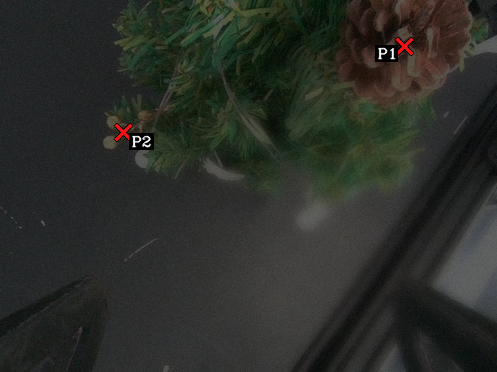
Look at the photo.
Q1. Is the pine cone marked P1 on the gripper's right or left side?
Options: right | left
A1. right

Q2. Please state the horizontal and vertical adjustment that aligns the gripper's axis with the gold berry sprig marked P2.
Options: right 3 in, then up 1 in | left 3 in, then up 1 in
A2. left 3 in, then up 1 in

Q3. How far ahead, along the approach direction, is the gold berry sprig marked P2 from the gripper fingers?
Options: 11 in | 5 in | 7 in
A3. 5 in

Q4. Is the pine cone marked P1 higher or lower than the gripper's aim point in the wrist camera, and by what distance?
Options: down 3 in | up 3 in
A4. up 3 in

